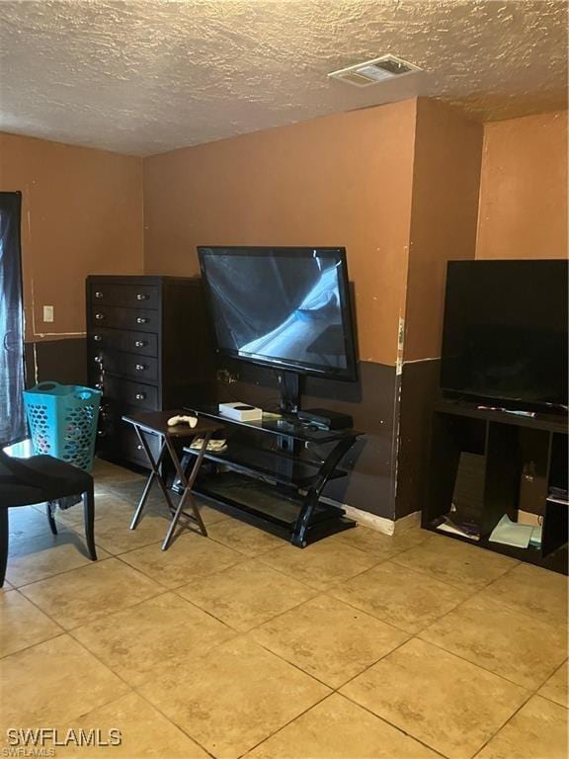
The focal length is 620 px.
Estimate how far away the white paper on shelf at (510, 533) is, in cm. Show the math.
Edges: (493, 528), (530, 539)
True size ≈ 20.0 cm
Size in pixels = √((530 − 493)² + (539 − 528)²) = 39 px
Depth = focal length × true size ÷ size in pixels = 620 × 20.0 ÷ 39 = 317.9 cm
